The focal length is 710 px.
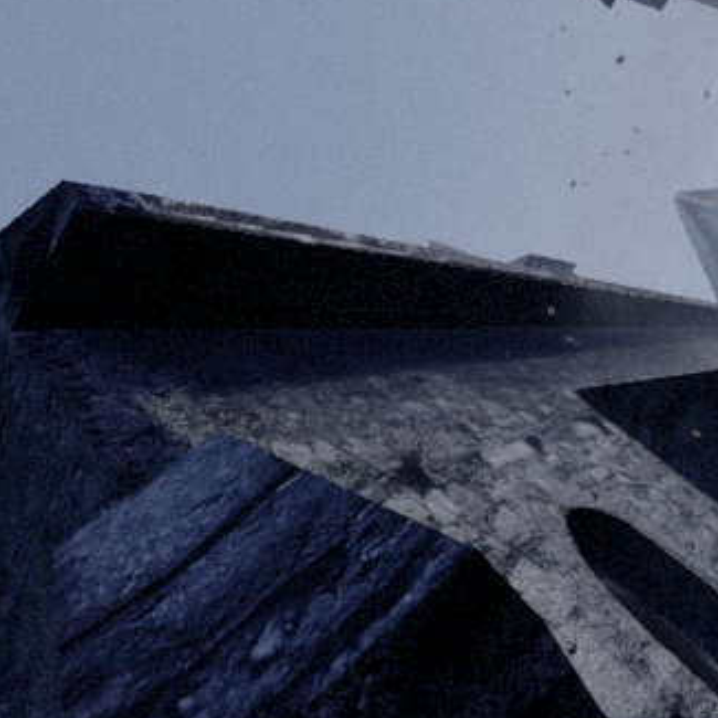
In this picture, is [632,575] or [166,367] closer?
[166,367]

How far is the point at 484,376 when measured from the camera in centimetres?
513

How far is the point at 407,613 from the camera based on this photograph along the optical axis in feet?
3.40

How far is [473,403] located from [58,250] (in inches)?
109

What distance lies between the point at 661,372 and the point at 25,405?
6.73m

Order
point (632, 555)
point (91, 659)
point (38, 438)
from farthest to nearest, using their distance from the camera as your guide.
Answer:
point (632, 555), point (38, 438), point (91, 659)

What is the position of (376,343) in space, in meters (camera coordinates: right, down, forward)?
(0.11, -0.11, 4.73)

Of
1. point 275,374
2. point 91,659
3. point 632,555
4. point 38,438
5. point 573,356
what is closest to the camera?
point 91,659

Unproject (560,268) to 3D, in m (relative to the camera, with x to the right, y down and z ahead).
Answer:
(7.88, -3.58, 27.82)

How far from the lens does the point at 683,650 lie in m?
3.90

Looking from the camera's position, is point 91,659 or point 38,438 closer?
point 91,659

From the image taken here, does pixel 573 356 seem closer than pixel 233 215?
No

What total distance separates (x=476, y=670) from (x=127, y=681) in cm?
68

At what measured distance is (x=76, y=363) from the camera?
2996 mm

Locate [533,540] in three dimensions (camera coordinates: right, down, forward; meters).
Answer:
(0.85, 0.88, 3.50)

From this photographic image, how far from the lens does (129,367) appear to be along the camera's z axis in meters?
3.15

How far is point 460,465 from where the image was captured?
12.5ft

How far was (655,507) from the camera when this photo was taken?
14.9 ft

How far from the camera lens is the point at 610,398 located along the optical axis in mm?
5567

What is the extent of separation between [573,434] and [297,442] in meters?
2.46

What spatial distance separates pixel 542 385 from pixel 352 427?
2427mm

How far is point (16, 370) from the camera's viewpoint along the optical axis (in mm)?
2954

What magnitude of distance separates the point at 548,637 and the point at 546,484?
318cm
